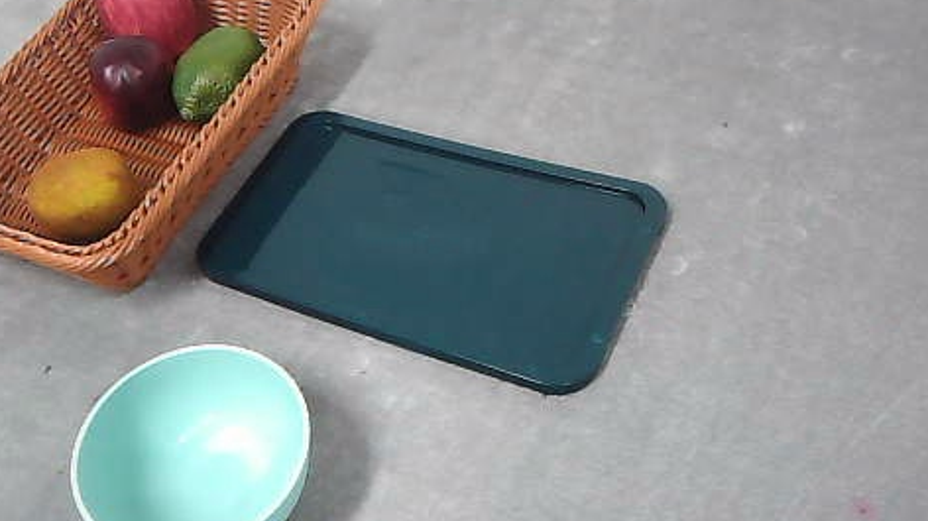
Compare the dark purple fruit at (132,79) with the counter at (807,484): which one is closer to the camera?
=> The counter.
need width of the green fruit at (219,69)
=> 43 millimeters.
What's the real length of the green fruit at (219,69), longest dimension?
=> 75 millimeters.
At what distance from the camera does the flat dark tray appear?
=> 556 millimeters.
